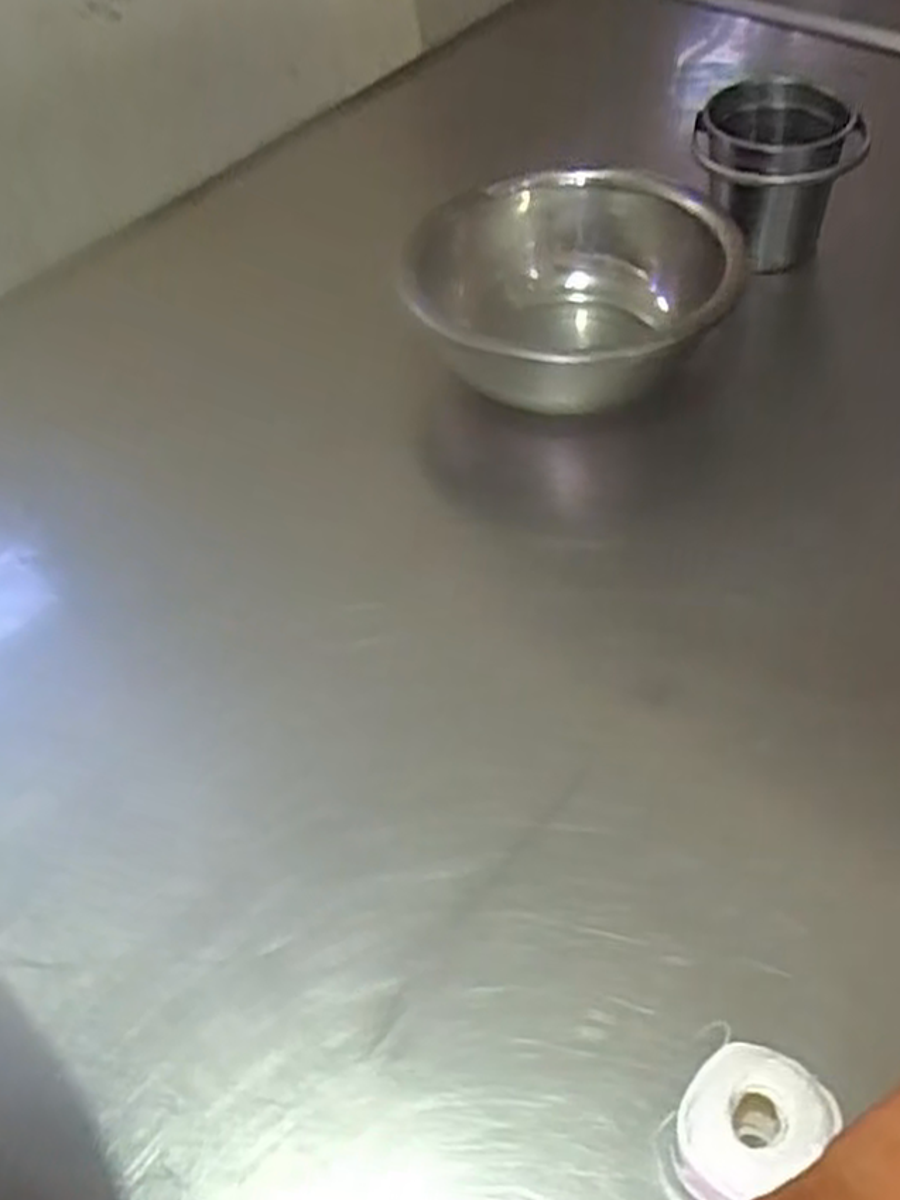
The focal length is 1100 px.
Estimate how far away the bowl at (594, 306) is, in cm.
97.4
